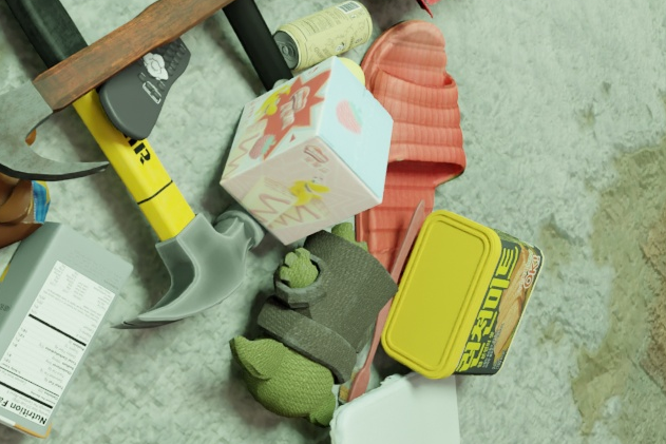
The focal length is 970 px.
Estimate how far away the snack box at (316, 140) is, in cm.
72.0
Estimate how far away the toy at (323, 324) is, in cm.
74.7
